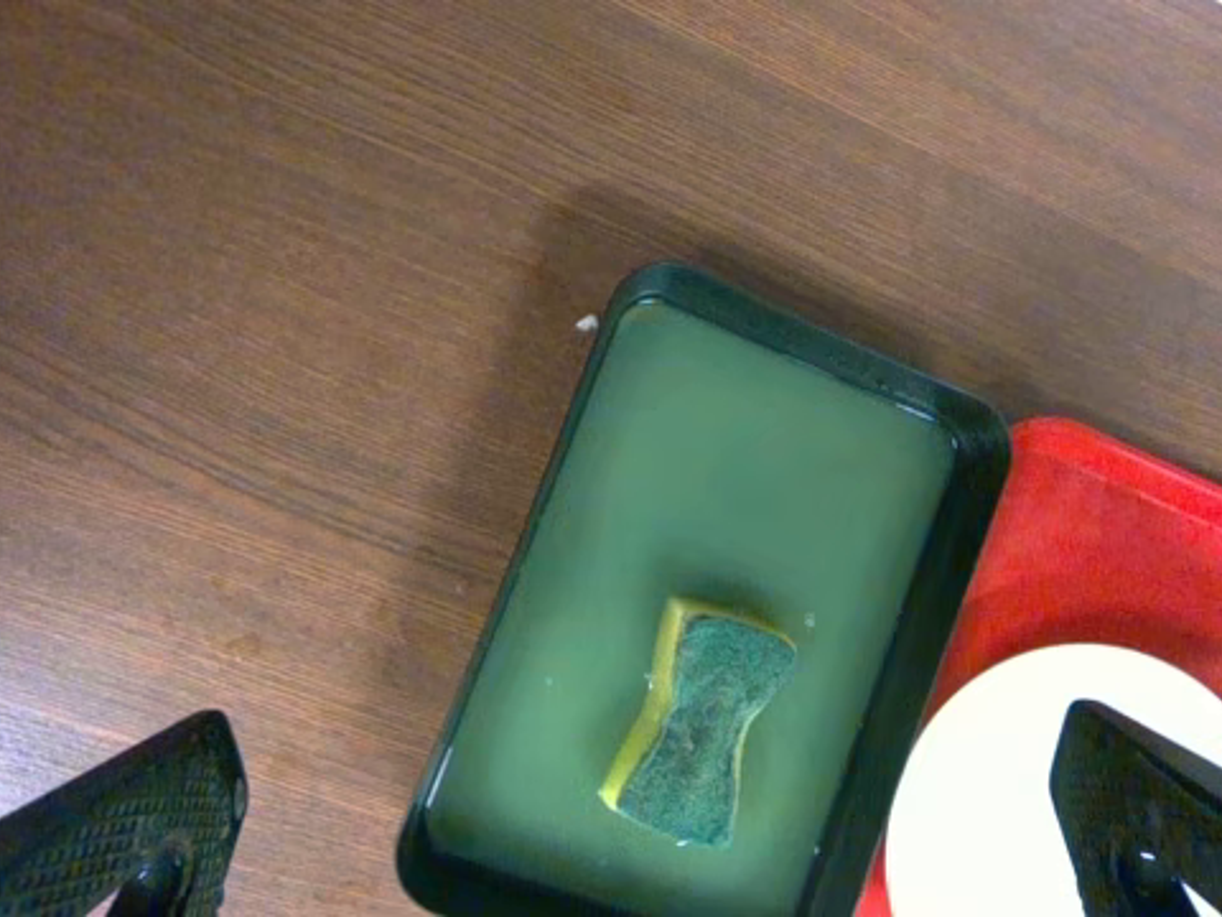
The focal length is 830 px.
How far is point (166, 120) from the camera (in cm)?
34.1
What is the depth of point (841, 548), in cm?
38.2
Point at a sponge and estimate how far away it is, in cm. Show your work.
Position in the image: (721, 658)
Opposite edges: (659, 830), (738, 614)
Size in the image = sqrt((738 - 659)^2 + (830 - 614)^2) = 230 px
Actual size ≈ 9.5 cm
Distance = focal length * actual size / size in the image = 830 * 9.5 / 230 = 34.3 cm
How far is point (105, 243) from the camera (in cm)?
33.5
